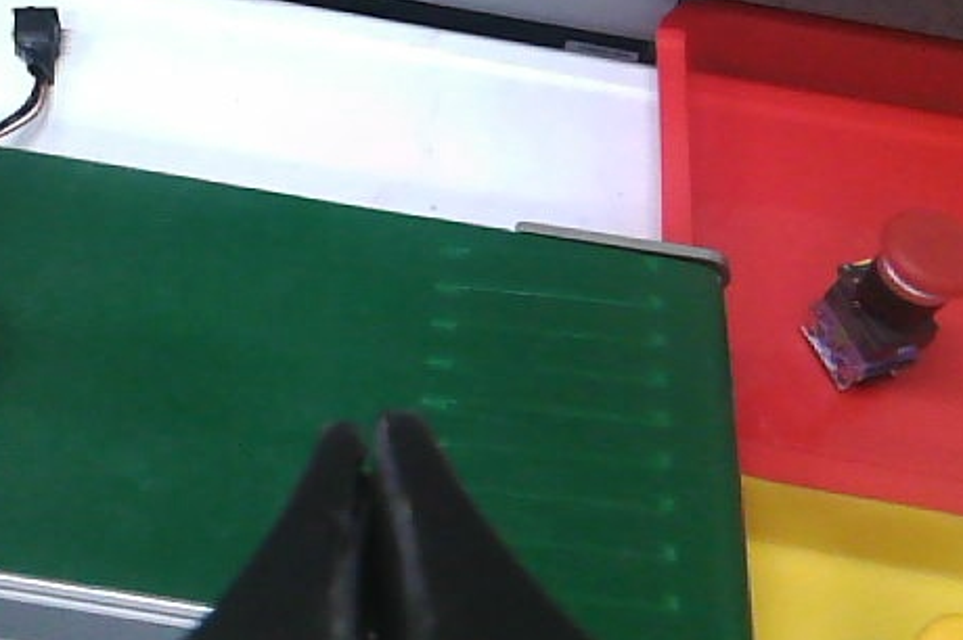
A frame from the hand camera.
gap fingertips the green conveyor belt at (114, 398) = 8.9 inches
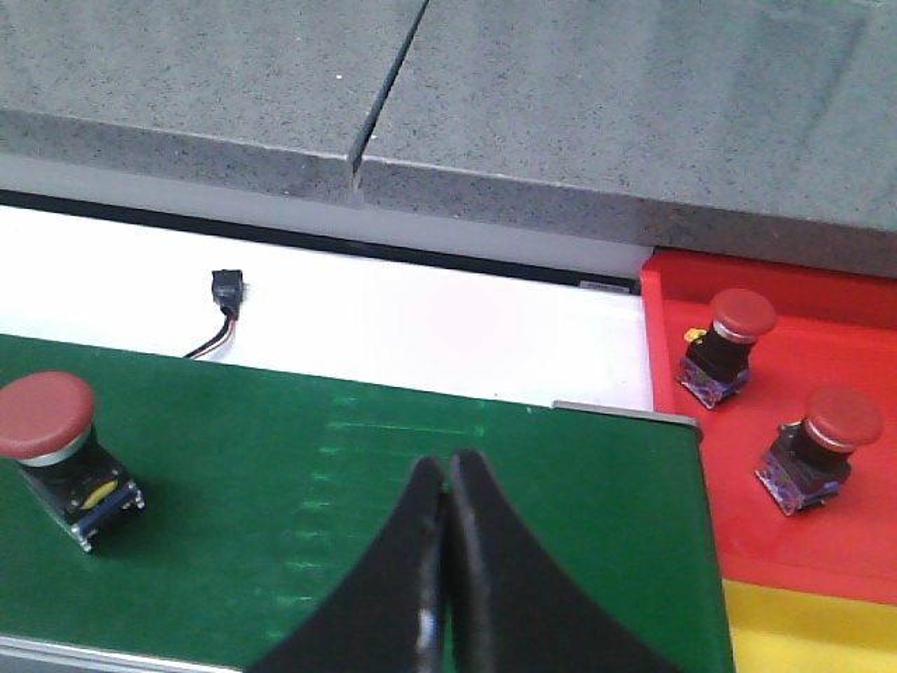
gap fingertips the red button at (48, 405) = 8.6 inches
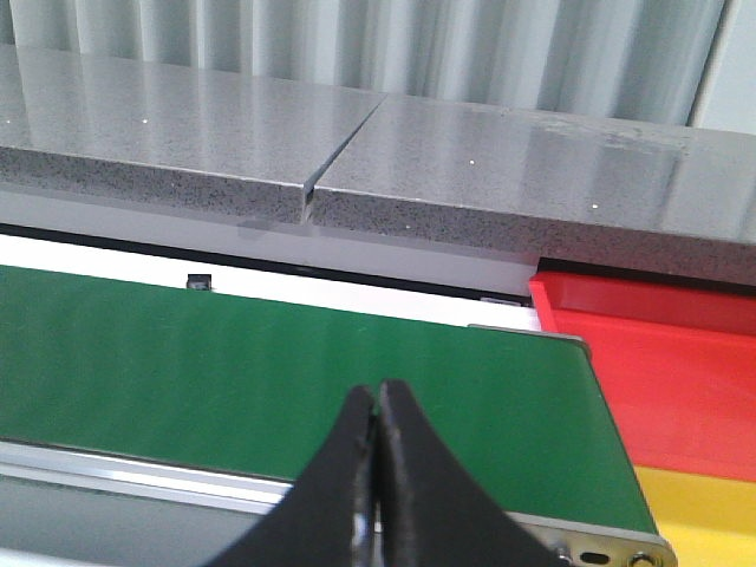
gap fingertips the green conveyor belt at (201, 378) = 8.4 inches
